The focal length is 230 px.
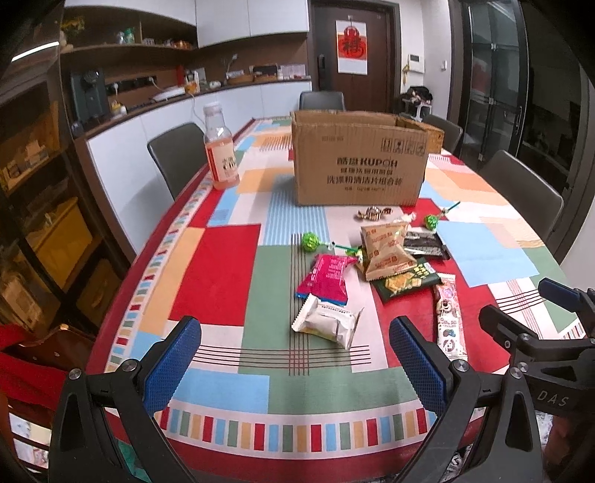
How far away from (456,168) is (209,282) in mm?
766

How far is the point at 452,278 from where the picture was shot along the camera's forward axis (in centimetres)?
25.5

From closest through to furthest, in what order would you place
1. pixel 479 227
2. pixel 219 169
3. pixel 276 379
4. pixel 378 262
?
pixel 276 379 → pixel 378 262 → pixel 479 227 → pixel 219 169

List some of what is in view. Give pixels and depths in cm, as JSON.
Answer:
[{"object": "tan pouch", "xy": [387, 253], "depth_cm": 25.7}, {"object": "open cardboard box", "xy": [359, 164], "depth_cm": 33.9}, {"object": "white wrapped cake", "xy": [327, 321], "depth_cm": 20.9}, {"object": "pink packet", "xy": [327, 277], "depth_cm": 24.9}, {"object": "pink drink bottle", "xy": [220, 149], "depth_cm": 42.3}, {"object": "green cracker pack", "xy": [405, 282], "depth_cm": 25.0}]

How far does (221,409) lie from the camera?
169 millimetres

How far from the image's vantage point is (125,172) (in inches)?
30.83

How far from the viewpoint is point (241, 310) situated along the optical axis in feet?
0.831

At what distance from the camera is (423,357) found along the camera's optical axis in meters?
0.072

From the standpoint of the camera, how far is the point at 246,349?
217 mm

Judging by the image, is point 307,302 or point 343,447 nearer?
point 343,447

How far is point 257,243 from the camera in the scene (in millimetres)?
340

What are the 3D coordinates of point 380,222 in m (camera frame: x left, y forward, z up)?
(-0.143, 0.363, 0.051)

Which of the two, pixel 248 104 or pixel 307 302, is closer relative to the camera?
pixel 307 302

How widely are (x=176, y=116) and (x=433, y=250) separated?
5.094 ft

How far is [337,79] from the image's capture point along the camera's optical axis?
6.376ft

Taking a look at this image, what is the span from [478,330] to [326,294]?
0.202 meters

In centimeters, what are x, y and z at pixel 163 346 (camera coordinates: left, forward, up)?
(5.4, 7.7, -3.8)

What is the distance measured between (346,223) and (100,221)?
108.2 cm
